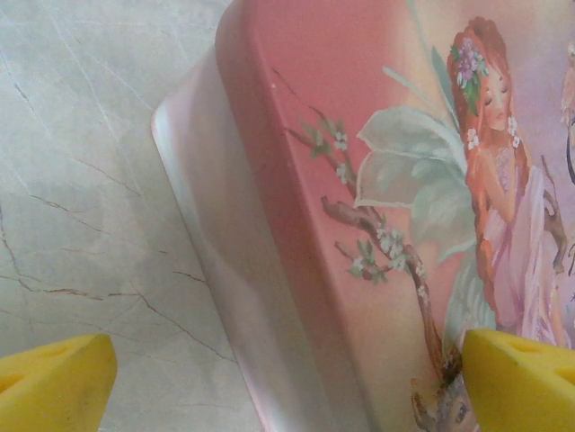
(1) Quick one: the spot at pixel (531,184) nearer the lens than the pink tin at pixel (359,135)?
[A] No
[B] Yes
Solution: A
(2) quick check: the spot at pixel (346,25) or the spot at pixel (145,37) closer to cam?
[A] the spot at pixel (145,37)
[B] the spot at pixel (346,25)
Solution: B
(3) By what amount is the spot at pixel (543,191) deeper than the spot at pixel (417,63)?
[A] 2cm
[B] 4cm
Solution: B
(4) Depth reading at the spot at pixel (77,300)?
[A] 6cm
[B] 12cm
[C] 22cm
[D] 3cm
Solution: B
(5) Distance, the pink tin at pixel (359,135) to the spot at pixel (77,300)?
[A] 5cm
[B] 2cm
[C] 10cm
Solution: C
